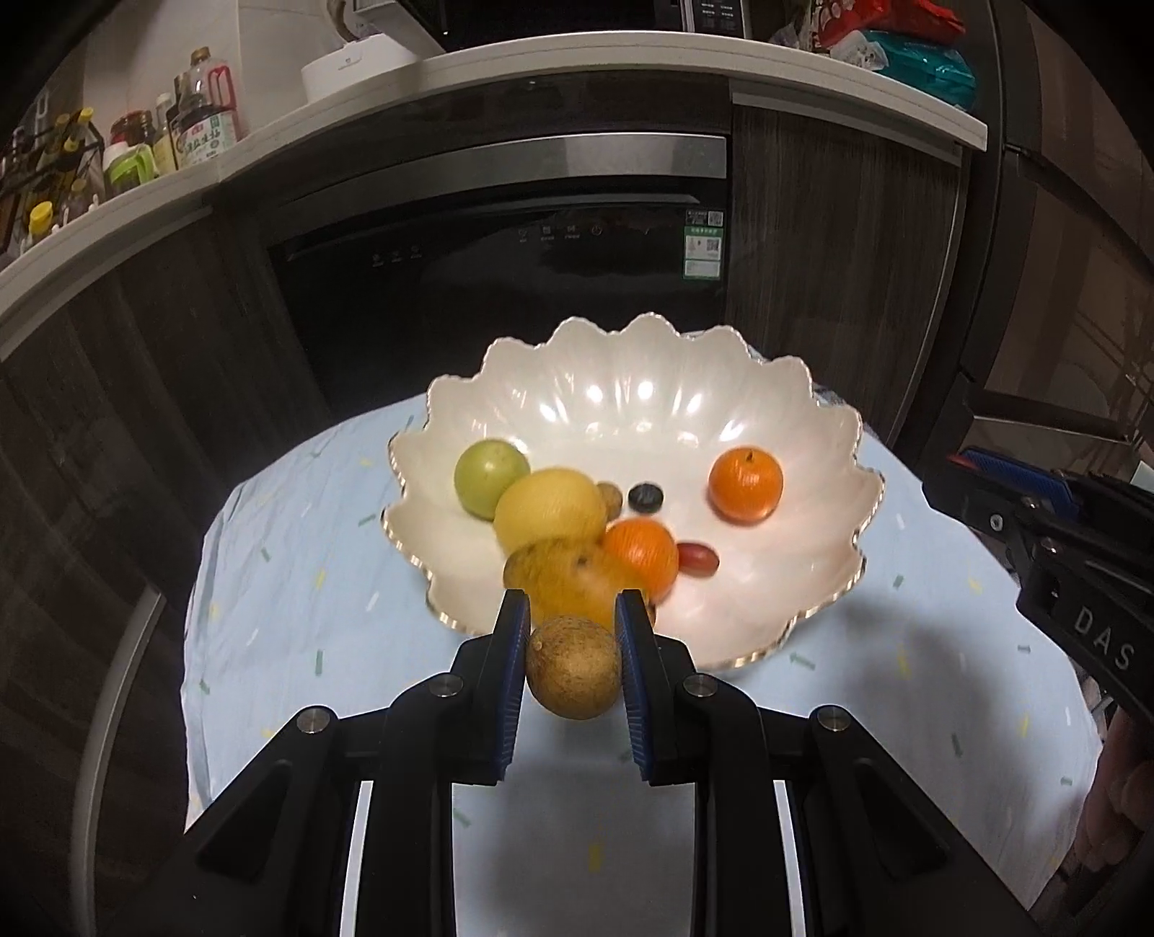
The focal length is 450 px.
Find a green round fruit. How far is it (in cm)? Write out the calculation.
Position in the image: (490, 466)
Edge pixels: (462, 505), (511, 444)
Size in the image = sqrt((511 - 462)^2 + (505 - 444)^2) = 78 px
Actual size: about 4.7 cm
Depth = focal length * actual size / size in the image = 450 * 4.7 / 78 = 27.1 cm
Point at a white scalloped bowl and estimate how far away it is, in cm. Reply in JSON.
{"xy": [642, 401], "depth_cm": 33.9}
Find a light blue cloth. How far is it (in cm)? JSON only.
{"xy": [306, 610], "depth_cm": 24.7}
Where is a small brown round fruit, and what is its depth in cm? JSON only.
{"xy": [570, 655], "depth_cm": 10.5}
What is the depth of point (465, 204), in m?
0.412
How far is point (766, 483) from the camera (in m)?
0.246
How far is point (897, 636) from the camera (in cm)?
19.9
